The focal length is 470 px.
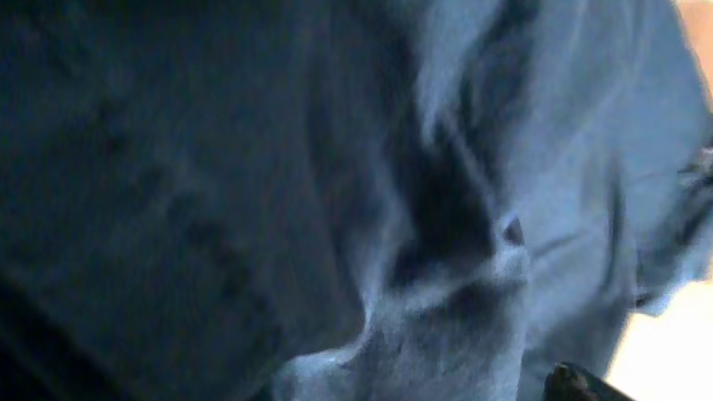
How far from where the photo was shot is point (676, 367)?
82.3cm

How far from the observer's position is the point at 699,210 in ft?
1.964

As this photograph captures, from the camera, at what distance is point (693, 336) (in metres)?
0.807

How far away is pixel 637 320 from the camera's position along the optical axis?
2.821 feet

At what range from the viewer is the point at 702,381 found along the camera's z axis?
79.9cm
